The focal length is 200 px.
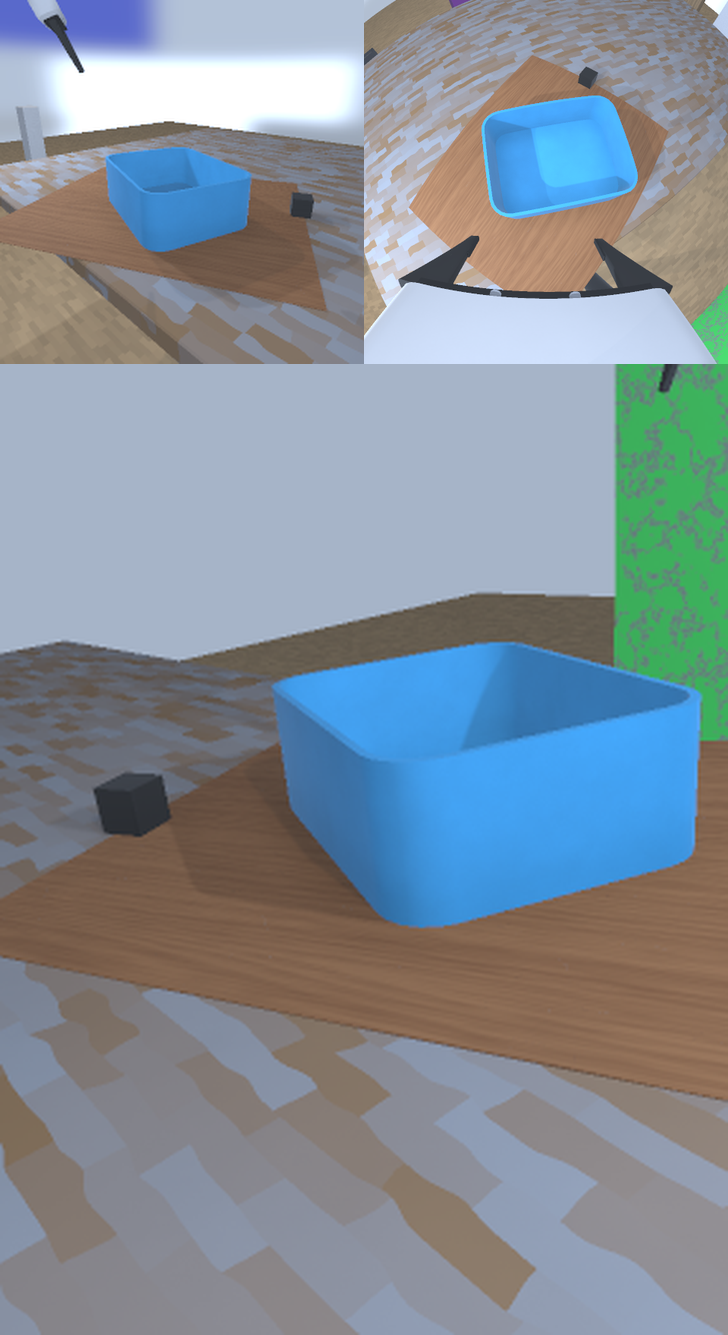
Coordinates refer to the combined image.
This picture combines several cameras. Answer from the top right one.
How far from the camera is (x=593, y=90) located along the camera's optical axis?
454 mm

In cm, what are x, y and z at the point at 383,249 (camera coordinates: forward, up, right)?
(36.6, -17.3, -40.7)

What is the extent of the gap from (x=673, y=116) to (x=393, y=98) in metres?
0.825

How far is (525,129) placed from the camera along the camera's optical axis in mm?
423

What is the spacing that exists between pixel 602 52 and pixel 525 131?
0.353 meters

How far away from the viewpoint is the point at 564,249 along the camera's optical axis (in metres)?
0.375

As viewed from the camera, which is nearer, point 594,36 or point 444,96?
point 444,96

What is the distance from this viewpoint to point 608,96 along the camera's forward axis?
45.0cm

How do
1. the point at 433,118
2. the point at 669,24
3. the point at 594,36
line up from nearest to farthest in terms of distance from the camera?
1. the point at 433,118
2. the point at 594,36
3. the point at 669,24

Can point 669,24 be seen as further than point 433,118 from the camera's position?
Yes

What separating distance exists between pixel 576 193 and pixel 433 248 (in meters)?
0.330

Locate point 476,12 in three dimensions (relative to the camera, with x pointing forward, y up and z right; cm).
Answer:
(55.1, 66.6, -26.4)

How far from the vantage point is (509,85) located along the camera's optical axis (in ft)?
1.500

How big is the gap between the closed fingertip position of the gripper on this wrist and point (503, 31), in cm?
66.0

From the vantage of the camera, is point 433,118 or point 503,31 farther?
point 503,31

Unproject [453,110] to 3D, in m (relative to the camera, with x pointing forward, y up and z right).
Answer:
(0.444, 0.181, -0.230)

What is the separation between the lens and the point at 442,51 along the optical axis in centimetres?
50.0

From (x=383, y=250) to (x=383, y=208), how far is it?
4.25 inches

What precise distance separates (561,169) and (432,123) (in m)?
0.342

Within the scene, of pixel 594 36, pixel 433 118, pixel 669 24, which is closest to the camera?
pixel 433 118

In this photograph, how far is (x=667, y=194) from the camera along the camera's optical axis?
39.9 cm

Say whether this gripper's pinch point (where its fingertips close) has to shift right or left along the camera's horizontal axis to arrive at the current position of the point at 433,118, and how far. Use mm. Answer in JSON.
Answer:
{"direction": "left", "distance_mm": 278}

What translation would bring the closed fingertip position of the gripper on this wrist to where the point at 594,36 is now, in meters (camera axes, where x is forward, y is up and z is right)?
(0.358, 0.503, 0.168)

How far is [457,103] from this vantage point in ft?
1.471

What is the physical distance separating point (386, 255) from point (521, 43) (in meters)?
0.693

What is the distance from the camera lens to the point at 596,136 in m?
0.423
